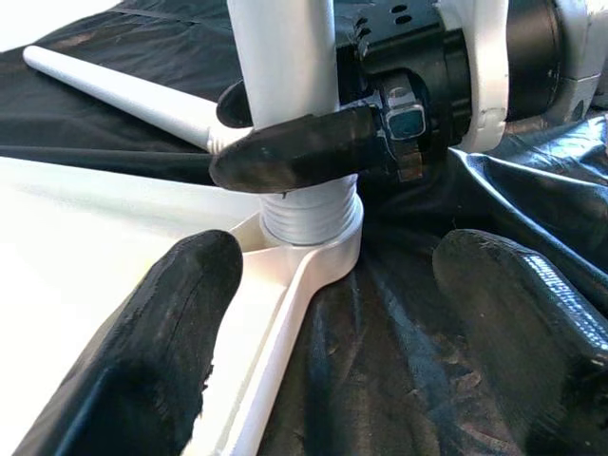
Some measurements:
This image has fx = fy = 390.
<question>Is it pixel (66,205) or pixel (394,255) that's farther from the camera?</question>
<answer>pixel (66,205)</answer>
<question>How much distance lies between pixel (537,63) and pixel (556,404), point to point?</question>
<answer>around 10.8cm</answer>
<question>Which of the two, pixel (237,32) or pixel (556,404), is further from the camera?</question>
<answer>pixel (237,32)</answer>
<question>Is the distance from the camera to pixel (255,81) smaller than the distance from the camera to pixel (450,91)?</question>
<answer>nope</answer>
<question>Tell me the distance between the camera and pixel (537,63).</question>
<answer>around 12.3cm</answer>
